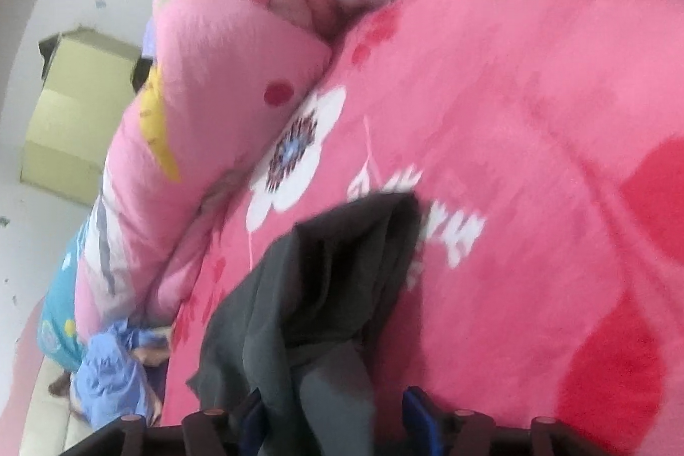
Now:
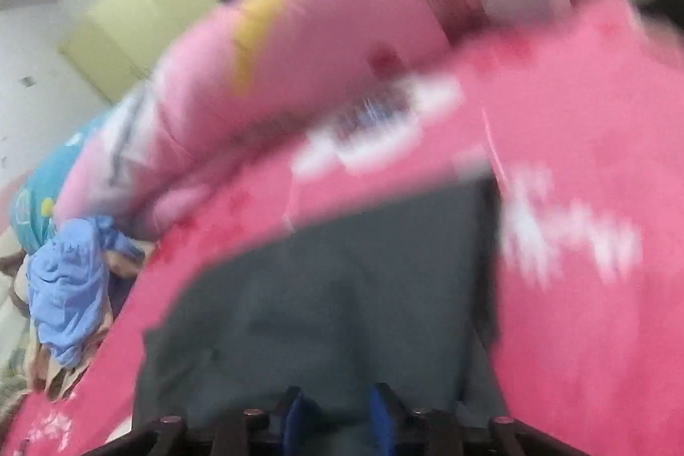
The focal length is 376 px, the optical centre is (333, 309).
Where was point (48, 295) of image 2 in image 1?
[101, 407]
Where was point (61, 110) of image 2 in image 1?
[45, 233]
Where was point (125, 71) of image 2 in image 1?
[85, 174]
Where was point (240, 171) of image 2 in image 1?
[212, 239]
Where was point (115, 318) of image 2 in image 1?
[163, 403]
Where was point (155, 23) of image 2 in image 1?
[90, 120]
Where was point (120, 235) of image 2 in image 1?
[139, 332]
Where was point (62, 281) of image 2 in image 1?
[107, 391]
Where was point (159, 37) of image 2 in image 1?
[101, 131]
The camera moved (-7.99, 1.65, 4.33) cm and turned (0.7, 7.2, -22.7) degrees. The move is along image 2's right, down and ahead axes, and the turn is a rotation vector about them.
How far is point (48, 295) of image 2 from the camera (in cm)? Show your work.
Same point in image 1: (101, 407)
Lens distortion: too large to triangulate
Depth by eye ~ 51.1 cm
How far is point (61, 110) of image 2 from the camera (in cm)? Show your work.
Same point in image 1: (45, 233)
Lens distortion: too large to triangulate
Depth by eye ~ 148.9 cm
